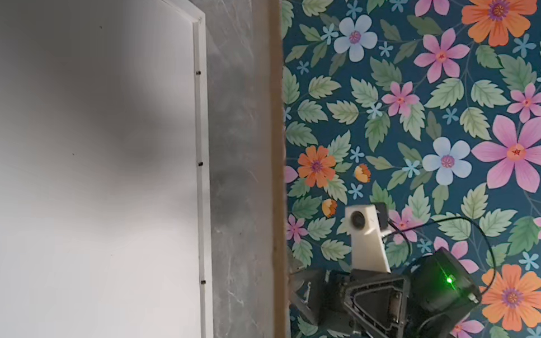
ok so the spot at (63, 181) and the spot at (321, 291), which one is further away from the camera in this shot
Farther: the spot at (321, 291)

Roughly how much farther back than the spot at (404, 289) is the spot at (418, 269)? Give it in centimetres.
The gap is 7.0 centimetres.

Which one is more distant from the lens: the spot at (92, 336) or the spot at (413, 220)?
The spot at (413, 220) is more distant.

i need the depth for the spot at (18, 320)
Give it in centimetres.
It's about 27.1 centimetres away.

